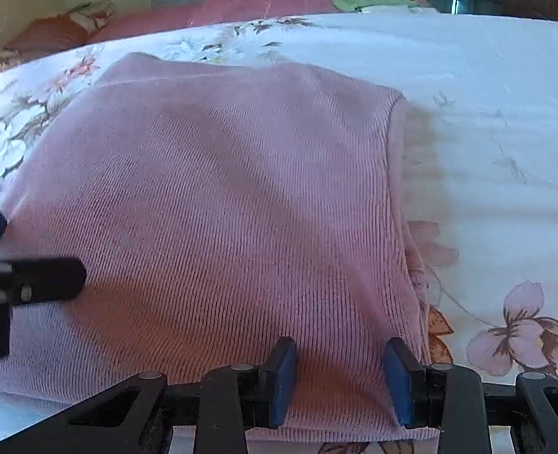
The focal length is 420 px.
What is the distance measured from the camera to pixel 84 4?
2.19 meters

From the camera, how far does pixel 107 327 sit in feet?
0.48

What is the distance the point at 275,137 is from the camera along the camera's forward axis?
0.786ft

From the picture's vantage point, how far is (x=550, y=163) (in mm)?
248

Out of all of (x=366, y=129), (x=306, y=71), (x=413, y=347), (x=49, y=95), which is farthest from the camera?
(x=49, y=95)

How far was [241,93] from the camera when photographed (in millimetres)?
280

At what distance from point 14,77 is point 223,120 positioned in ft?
1.56

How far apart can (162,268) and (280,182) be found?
77mm

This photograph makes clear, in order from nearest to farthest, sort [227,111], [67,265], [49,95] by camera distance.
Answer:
[67,265]
[227,111]
[49,95]

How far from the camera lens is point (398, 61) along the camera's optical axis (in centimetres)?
37.6

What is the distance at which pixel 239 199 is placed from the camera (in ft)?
0.67

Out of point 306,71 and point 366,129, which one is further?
point 306,71

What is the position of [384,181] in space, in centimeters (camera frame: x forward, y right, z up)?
(20.3, 5.2, 2.3)

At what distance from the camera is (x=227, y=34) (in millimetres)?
471

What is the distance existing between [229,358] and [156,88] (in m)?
0.22

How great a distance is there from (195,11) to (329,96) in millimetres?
1711

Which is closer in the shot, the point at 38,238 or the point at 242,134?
the point at 38,238

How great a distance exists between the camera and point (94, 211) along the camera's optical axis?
19.9 centimetres

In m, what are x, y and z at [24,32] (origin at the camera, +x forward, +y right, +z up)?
(1.552, -1.243, 0.919)

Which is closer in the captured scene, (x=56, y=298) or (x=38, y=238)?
(x=56, y=298)

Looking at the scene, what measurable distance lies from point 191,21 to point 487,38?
1383mm

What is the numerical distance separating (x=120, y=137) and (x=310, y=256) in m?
0.15

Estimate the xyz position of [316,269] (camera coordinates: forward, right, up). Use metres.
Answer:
(0.164, 0.015, -0.017)
